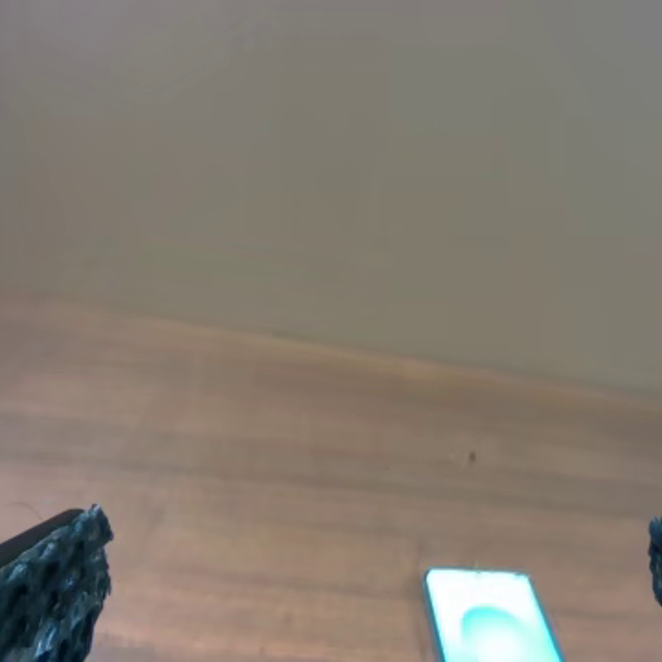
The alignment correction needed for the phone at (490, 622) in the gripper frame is 5.7 centimeters to the right and 22.3 centimeters down.
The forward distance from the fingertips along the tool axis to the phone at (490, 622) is 15.9 centimeters.
